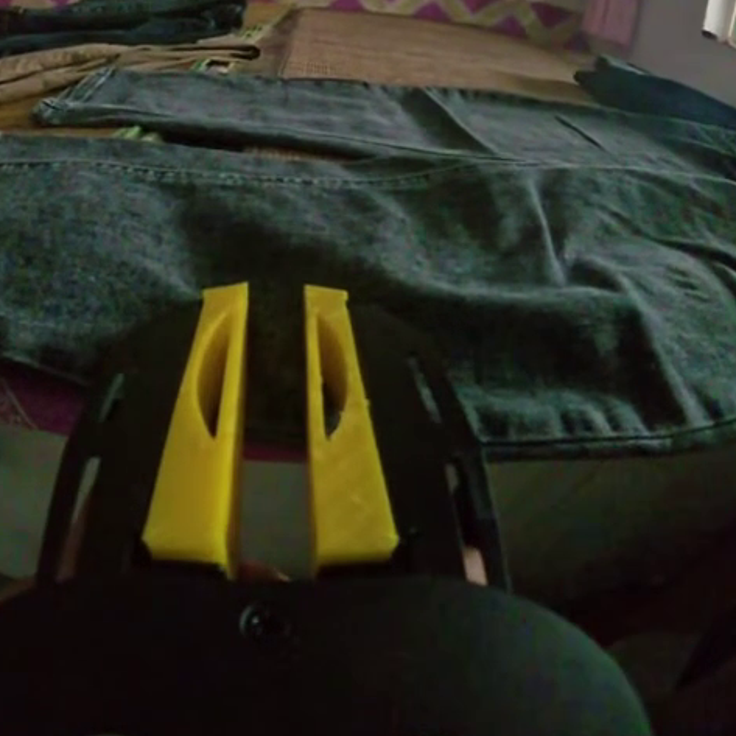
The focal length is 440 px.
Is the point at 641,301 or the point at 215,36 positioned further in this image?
the point at 215,36

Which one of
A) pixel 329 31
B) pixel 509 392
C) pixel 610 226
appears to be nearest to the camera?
pixel 509 392

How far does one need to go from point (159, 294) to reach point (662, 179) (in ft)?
1.501

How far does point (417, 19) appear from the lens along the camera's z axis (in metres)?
1.626

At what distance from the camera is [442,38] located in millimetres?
1158

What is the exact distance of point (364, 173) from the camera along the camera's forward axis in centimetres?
32.7

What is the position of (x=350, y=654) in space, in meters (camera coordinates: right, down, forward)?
(-0.001, 0.037, 0.051)

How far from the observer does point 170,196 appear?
0.881 feet

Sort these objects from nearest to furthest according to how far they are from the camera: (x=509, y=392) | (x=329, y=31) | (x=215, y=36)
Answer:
(x=509, y=392) → (x=215, y=36) → (x=329, y=31)

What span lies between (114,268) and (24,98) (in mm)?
439

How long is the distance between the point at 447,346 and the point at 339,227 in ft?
0.338

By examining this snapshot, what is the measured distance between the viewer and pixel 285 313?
0.220 meters

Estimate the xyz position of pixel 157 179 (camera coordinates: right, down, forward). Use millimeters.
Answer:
(-149, -133, 271)

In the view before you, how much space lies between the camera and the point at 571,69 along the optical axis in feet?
3.647

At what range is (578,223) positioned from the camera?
0.313m

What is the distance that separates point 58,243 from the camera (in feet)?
0.642

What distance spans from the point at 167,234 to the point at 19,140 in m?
0.188

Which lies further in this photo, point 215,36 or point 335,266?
point 215,36

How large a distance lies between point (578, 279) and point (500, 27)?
7.496 ft

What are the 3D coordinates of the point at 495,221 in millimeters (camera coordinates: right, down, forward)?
(93, -99, 298)

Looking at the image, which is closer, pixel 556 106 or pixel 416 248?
pixel 416 248

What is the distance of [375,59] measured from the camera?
0.700 m

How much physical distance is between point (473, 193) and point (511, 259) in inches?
2.59
